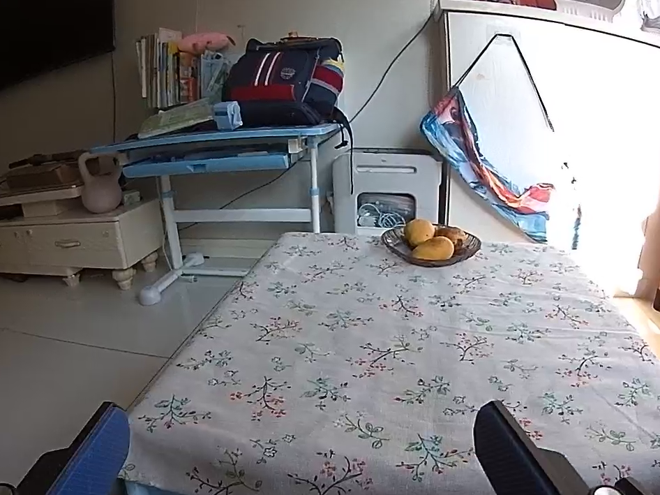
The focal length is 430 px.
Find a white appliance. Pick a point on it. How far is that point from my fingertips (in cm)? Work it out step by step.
Where the fingertips would meet: at (298, 397), depth ≈ 13.1 cm
White appliance: at (380, 189), depth ≈ 137.0 cm
Forward = object depth - fingertip depth = 137.0 - 13.1 = 123.9 cm
Right of the fingertips ≈ 26.4 cm
Down from the fingertips ≈ -34.6 cm
Distance = sqrt(forward^2 + right^2 + down^2) = sqrt(123.9^2 + 26.4^2 + (-34.6)^2) = 131.3 cm
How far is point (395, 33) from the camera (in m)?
1.34
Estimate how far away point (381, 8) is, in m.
1.32
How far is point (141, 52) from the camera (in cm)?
136.9
